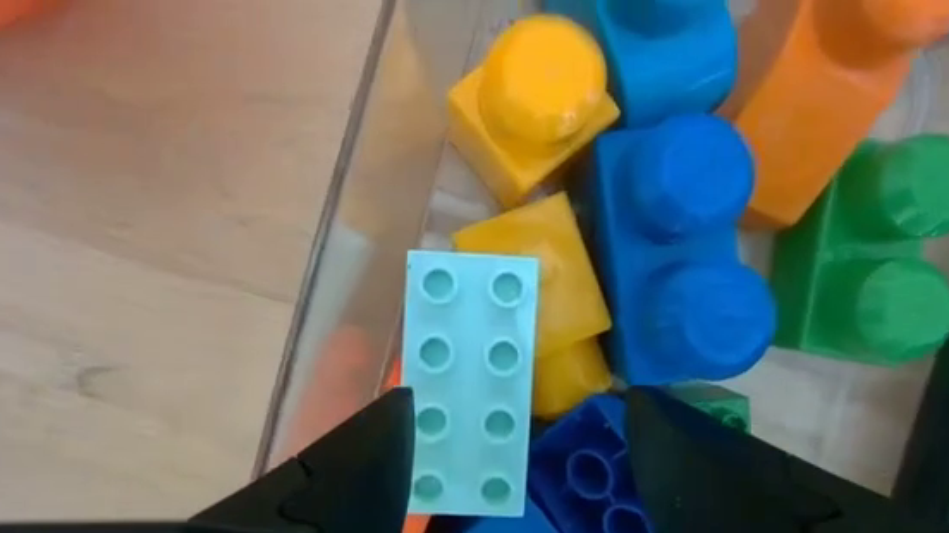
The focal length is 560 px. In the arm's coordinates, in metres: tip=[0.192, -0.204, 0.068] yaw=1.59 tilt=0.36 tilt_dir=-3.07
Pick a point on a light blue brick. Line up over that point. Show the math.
Light blue brick: at (471, 291)
Going straight down, the gripper lands at: (511, 391)
Error right in the image ≈ -0.010 m
Error up in the image ≈ 0.023 m
Image right, in the arm's axes = (cos(yaw), sin(yaw)) = (cos(1.59), sin(1.59)) = (-0.019, 1.000)
Image up, in the arm's axes = (-sin(yaw), cos(yaw)) = (-1.000, -0.019)
Move = error right × image right + error up × image up = -0.010 × (-0.019, 1.000) + 0.023 × (-1.000, -0.019) = (-0.023, -0.010) m
New position = tip + move = (0.192, -0.204) + (-0.023, -0.010) = (0.169, -0.214) m
Length of the move = √((-0.023)² + (-0.010)²) = 0.025 m
Already lined up (within 0.02 m)? 0.025 ≥ 0.02, so no
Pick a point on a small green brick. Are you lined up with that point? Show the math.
Small green brick: at (716, 398)
Going straight down, the gripper lands at: (511, 391)
Error right in the image ≈ 0.060 m
Error up in the image ≈ -0.006 m
Image right, in the arm's axes = (cos(yaw), sin(yaw)) = (cos(1.59), sin(1.59)) = (-0.019, 1.000)
Image up, in the arm's axes = (-sin(yaw), cos(yaw)) = (-1.000, -0.019)
Move = error right × image right + error up × image up = 0.060 × (-0.019, 1.000) + (-0.006) × (-1.000, -0.019) = (0.005, 0.060) m
New position = tip + move = (0.192, -0.204) + (0.005, 0.060) = (0.197, -0.144) m
Length of the move = √(0.005² + 0.060²) = 0.060 m
Lined up (within 0.02 m)? 0.060 ≥ 0.02, so no
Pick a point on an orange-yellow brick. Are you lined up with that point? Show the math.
Orange-yellow brick: at (533, 109)
Going straight down, the gripper lands at: (511, 391)
Error right in the image ≈ 0.003 m
Error up in the image ≈ 0.062 m
Image right, in the arm's axes = (cos(yaw), sin(yaw)) = (cos(1.59), sin(1.59)) = (-0.019, 1.000)
Image up, in the arm's axes = (-sin(yaw), cos(yaw)) = (-1.000, -0.019)
Move = error right × image right + error up × image up = 0.003 × (-0.019, 1.000) + 0.062 × (-1.000, -0.019) = (-0.062, 0.002) m
New position = tip + move = (0.192, -0.204) + (-0.062, 0.002) = (0.130, -0.202) m
Length of the move = √((-0.062)² + 0.002²) = 0.062 m
Lined up (within 0.02 m)? 0.062 ≥ 0.02, so no
